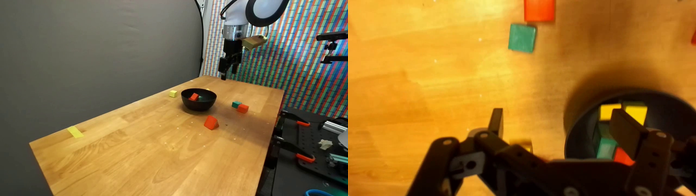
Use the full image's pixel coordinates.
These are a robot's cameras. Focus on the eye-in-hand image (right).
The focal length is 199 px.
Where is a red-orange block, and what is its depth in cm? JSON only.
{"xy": [539, 10], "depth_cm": 24.3}
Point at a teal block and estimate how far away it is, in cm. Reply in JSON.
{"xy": [606, 149], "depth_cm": 28.7}
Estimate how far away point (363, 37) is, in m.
0.321
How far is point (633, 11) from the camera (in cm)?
25.3
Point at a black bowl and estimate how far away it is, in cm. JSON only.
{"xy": [671, 109], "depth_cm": 26.5}
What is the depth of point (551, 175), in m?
0.075
